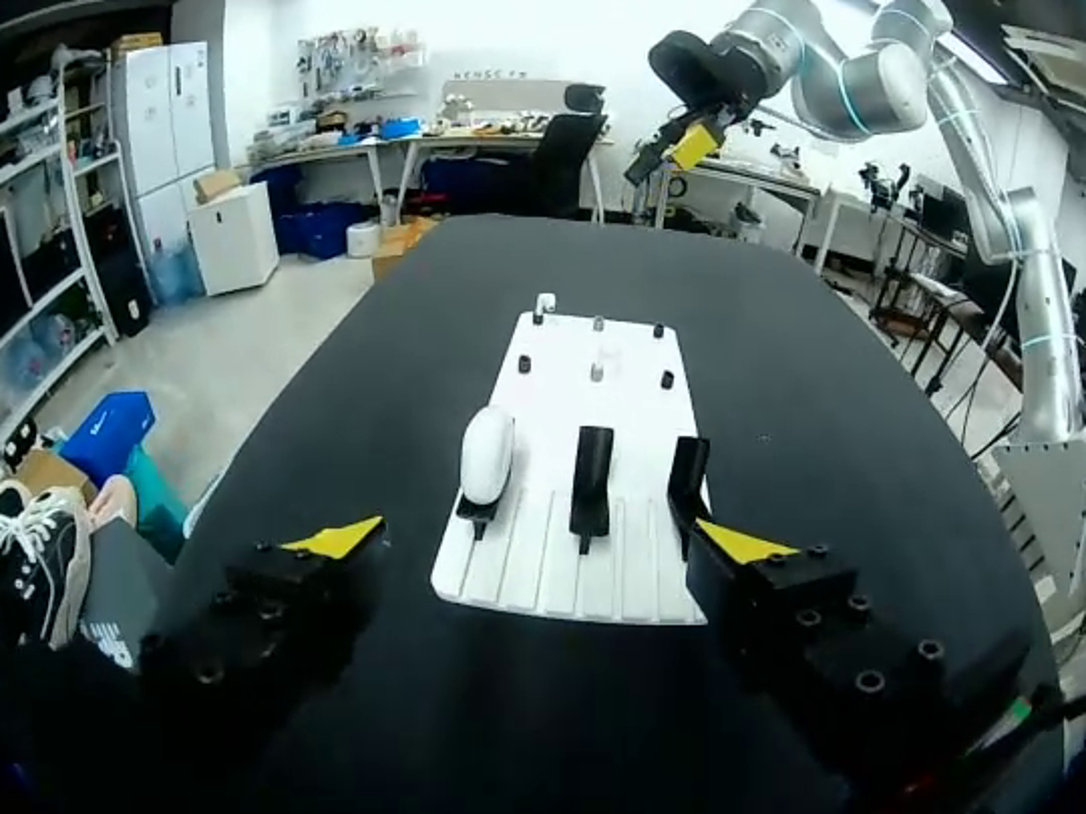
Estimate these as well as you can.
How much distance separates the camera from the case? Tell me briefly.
The camera sees the case at a depth of 21.6 cm.
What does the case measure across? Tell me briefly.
The width across the case works out to 2.7 cm.
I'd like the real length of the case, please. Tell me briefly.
The real-world length of the case comes to approximately 5.5 cm.
